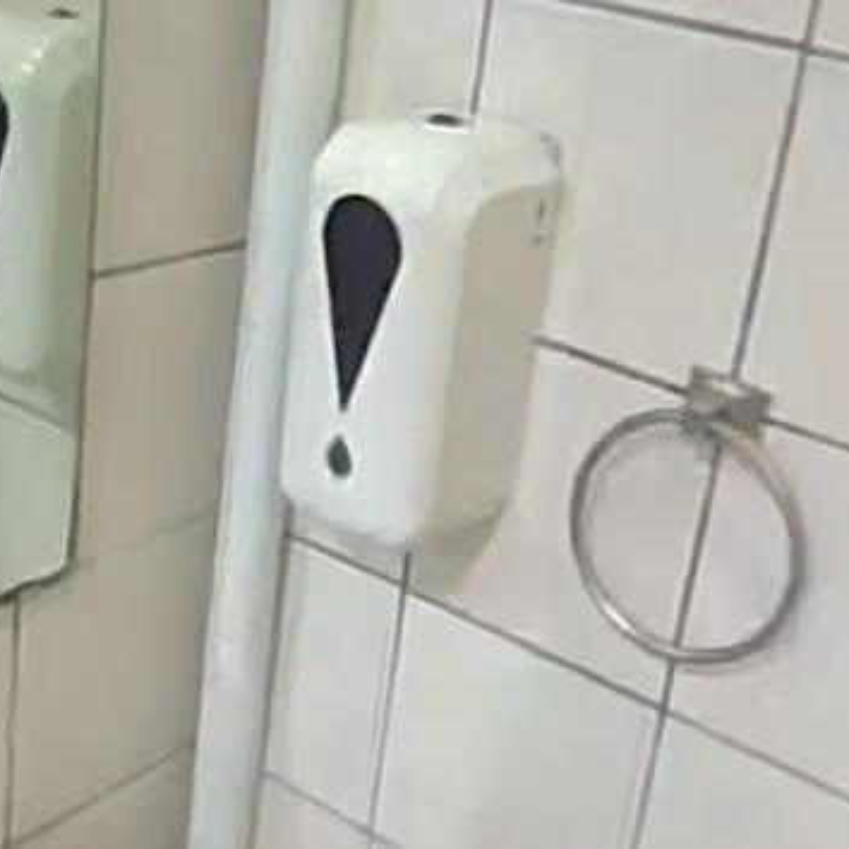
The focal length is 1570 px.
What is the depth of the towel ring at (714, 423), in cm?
90.2
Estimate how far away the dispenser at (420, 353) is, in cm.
94.1
